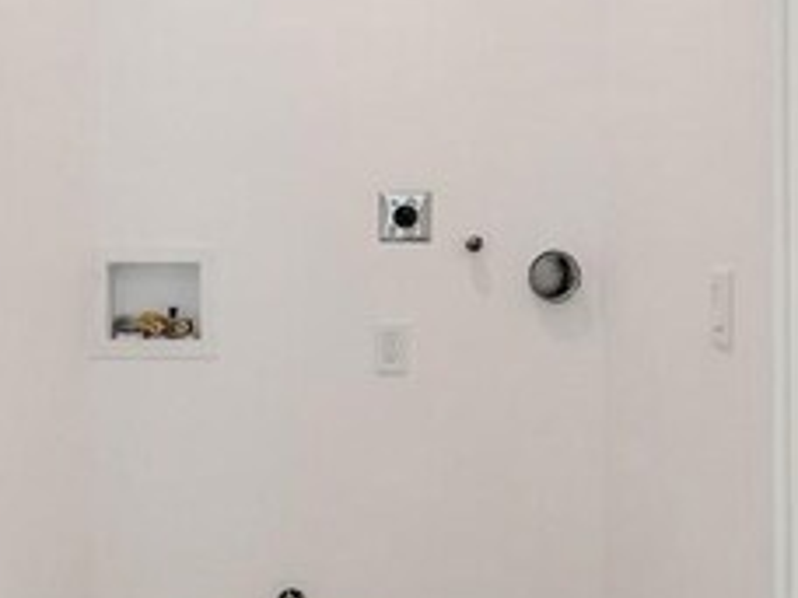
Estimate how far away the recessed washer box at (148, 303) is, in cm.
242.6
